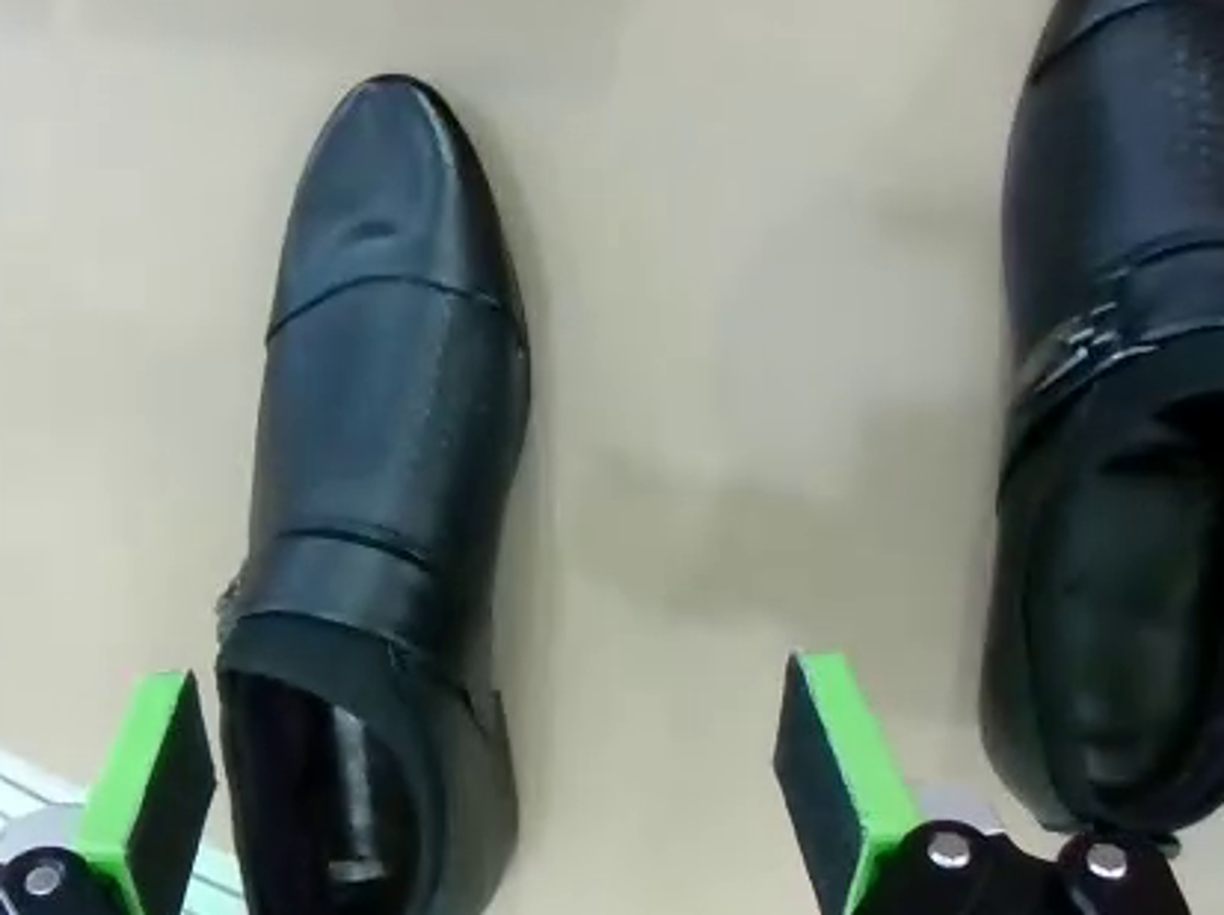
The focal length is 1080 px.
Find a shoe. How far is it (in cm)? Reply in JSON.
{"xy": [363, 715], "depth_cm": 25.2}
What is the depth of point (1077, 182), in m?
0.229
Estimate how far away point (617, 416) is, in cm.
32.5
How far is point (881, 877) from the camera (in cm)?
8.9
